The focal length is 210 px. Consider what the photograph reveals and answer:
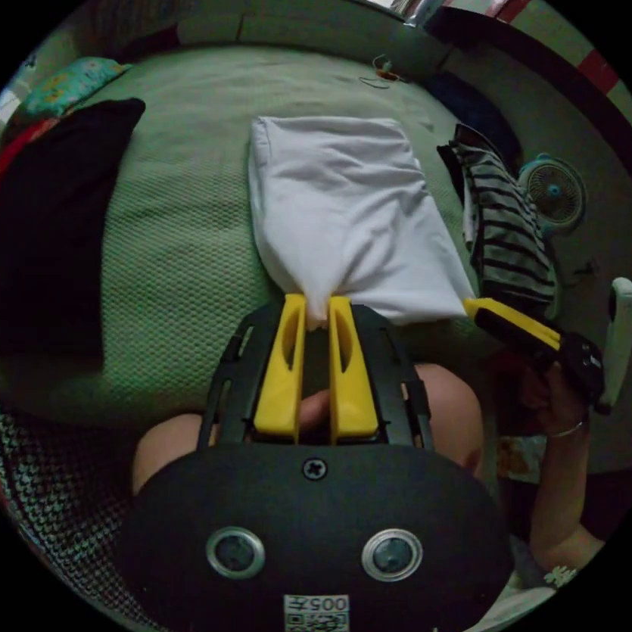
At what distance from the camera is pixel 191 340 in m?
0.22

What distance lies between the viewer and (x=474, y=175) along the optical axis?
1.065 feet

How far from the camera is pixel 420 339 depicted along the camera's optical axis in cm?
28.9

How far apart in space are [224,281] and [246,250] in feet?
0.17

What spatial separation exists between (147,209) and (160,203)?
0.02 m

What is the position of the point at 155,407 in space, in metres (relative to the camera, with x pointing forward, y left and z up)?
(0.214, 0.207, -0.119)

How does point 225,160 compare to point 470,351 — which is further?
point 470,351

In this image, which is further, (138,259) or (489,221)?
(489,221)

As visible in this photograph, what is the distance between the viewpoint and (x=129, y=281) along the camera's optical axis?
213 millimetres

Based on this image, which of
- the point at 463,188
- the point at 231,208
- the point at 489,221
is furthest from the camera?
the point at 463,188

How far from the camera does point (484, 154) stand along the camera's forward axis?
0.31 meters

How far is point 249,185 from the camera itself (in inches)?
10.91

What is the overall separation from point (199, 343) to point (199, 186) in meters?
0.23

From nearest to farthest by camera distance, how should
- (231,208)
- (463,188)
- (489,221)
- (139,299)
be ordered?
(139,299) < (231,208) < (489,221) < (463,188)

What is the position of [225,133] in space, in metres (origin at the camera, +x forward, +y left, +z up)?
(0.287, 0.171, 0.339)

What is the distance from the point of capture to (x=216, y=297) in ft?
0.78

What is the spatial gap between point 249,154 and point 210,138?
9.2 centimetres

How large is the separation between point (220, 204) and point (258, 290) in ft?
0.48

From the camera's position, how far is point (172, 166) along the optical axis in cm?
24.8

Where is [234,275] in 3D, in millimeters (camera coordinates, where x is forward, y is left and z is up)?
(248, 101, 50)

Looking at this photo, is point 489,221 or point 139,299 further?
point 489,221

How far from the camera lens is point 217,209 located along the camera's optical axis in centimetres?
26.2

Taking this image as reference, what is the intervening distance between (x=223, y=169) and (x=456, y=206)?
48.3 cm
